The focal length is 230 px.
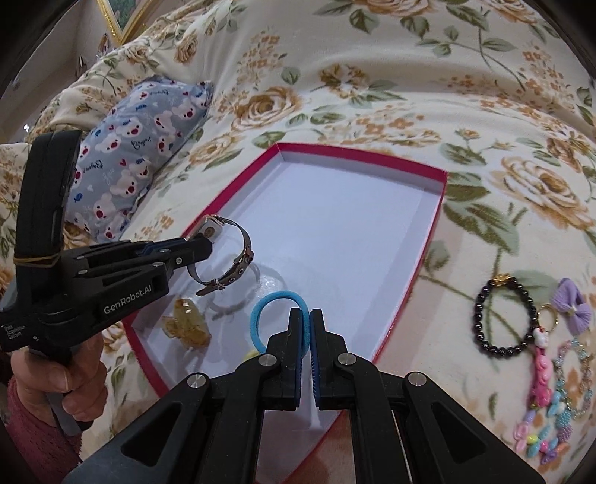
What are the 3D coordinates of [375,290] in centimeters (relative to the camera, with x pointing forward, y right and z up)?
(15.8, 5.3, -2.5)

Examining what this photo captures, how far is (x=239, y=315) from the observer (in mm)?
178

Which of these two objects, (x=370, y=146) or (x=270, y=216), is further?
(x=370, y=146)

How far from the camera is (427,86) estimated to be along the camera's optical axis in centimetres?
29.6

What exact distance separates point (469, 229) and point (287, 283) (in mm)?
169

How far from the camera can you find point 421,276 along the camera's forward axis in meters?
0.15

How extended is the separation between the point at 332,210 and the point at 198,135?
0.53 metres

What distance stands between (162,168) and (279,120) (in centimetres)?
36.5

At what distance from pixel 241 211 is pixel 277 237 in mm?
69

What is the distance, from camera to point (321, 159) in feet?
0.83

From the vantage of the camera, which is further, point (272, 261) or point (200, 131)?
point (200, 131)

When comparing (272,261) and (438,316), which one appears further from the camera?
(272,261)

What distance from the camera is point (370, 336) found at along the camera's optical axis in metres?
0.14

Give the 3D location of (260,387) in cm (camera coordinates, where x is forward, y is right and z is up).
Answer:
(6.5, -1.4, -4.3)

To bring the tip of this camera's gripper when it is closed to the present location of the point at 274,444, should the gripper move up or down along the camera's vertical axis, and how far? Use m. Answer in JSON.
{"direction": "down", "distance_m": 0.088}

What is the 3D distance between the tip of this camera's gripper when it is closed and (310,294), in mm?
44

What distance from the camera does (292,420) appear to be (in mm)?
119

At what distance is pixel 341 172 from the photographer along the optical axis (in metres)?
0.24

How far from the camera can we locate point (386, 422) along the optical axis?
0.05 metres

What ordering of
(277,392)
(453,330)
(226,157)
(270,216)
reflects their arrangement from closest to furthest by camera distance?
(277,392), (453,330), (270,216), (226,157)

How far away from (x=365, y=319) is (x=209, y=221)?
141 millimetres

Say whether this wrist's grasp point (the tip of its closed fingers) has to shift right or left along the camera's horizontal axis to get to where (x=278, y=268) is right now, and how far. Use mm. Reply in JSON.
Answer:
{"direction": "left", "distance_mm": 21}

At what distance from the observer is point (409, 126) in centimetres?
27.3

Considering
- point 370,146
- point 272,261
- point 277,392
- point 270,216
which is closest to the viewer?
point 277,392

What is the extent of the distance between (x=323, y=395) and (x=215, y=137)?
589 millimetres

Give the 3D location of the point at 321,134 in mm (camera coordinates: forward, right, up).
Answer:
(338, 32, 197)

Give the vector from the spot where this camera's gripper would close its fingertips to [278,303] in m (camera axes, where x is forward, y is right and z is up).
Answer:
(0.045, -0.020, -0.001)
